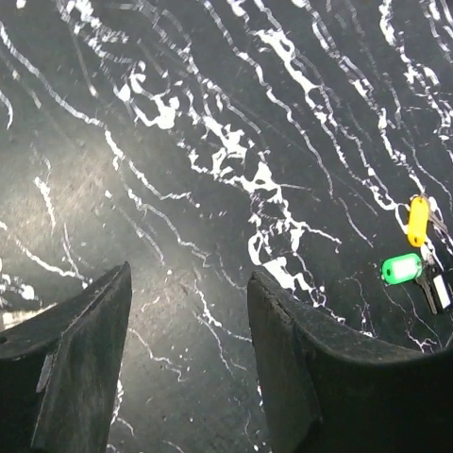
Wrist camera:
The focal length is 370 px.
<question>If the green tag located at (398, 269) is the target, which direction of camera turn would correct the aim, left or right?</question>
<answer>right</answer>
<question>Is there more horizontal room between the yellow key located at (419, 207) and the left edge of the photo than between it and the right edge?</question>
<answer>yes</answer>
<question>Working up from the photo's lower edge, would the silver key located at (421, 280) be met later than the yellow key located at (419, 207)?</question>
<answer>no</answer>
